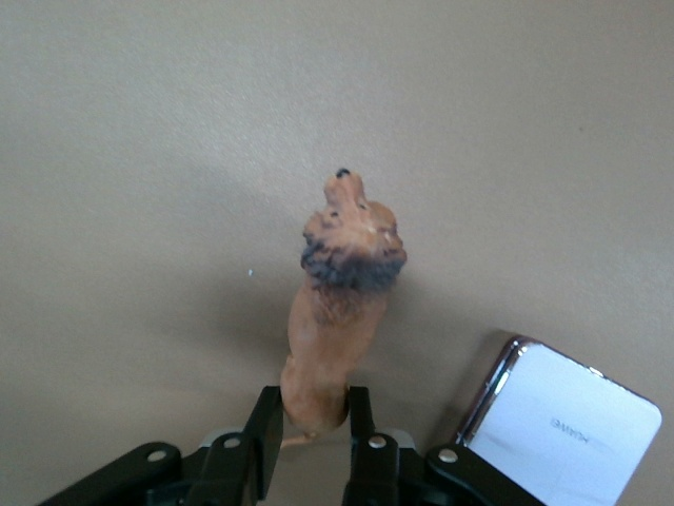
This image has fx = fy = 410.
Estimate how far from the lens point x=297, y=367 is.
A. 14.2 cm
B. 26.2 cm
A. 14.2 cm
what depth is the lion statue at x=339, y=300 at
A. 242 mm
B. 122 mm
B. 122 mm
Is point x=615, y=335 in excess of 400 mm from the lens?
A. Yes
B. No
B. No
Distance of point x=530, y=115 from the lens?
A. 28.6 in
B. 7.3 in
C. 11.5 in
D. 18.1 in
B. 7.3 in
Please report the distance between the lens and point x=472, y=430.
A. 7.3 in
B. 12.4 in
A. 7.3 in
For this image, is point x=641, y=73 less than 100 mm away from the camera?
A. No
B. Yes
A. No
